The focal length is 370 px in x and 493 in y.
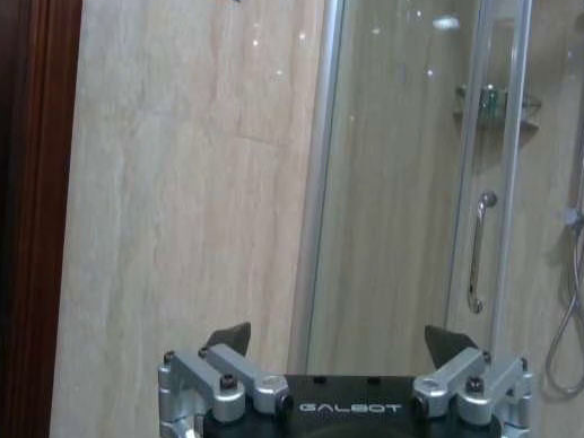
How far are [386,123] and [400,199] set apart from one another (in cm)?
13.0

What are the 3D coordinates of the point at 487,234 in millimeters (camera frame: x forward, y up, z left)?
(613, -19, -340)

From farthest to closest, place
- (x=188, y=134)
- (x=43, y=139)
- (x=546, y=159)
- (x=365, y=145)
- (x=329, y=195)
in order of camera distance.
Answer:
(x=546, y=159), (x=329, y=195), (x=365, y=145), (x=188, y=134), (x=43, y=139)

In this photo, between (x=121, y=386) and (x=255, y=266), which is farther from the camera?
(x=255, y=266)

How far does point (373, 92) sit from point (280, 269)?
37.2cm

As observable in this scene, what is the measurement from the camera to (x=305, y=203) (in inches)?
35.47

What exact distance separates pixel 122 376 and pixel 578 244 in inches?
50.02

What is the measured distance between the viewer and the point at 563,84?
3.749ft

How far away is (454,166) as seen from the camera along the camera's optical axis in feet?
2.114

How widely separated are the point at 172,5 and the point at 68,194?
0.308 metres

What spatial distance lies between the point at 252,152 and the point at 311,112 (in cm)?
18.1

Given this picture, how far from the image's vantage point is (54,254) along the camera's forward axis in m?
0.602

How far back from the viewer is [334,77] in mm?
882

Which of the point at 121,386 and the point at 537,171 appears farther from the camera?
the point at 537,171

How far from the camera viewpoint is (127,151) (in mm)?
665

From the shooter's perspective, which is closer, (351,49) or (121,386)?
(121,386)

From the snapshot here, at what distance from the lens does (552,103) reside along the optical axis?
116.1 cm

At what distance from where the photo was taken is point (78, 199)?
631 mm

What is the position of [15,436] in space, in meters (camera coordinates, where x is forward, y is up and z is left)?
(0.597, -0.248, 0.419)

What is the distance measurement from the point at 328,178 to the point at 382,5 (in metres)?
0.319

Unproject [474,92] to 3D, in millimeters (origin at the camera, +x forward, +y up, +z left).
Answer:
(621, 169, -323)

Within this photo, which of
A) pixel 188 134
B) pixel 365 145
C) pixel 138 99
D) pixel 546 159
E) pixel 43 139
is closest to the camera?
pixel 43 139

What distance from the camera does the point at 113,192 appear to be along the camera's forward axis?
2.163ft
